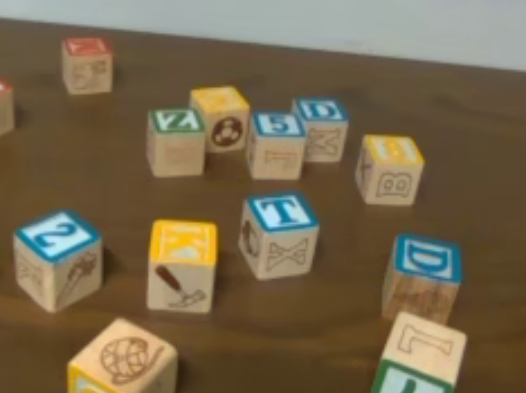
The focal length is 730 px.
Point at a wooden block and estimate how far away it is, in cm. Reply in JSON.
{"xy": [412, 389], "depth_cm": 29.1}
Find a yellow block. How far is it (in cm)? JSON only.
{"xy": [183, 241], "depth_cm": 33.6}
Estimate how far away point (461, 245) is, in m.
0.41
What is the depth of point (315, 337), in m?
0.34
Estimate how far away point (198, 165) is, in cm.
43.4
